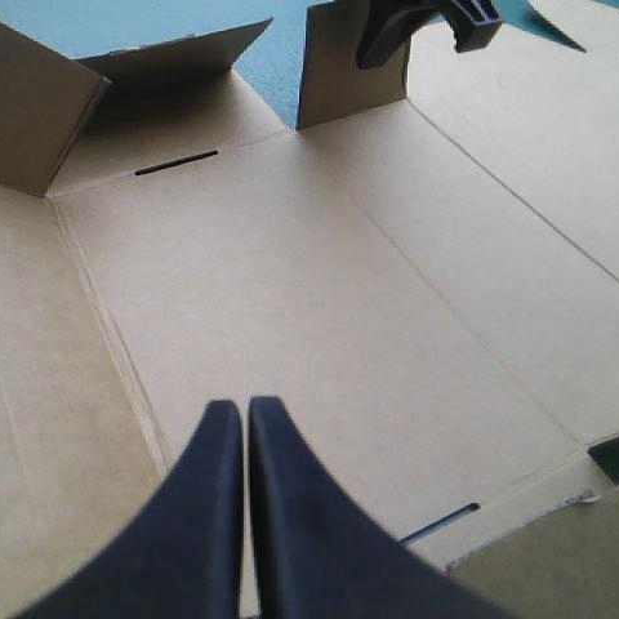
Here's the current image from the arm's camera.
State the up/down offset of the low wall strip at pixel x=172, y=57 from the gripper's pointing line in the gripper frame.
Looks like 5.8 centimetres up.
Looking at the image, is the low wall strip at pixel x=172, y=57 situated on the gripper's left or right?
Looks like left.
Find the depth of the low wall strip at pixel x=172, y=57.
Maybe 44.8 centimetres.
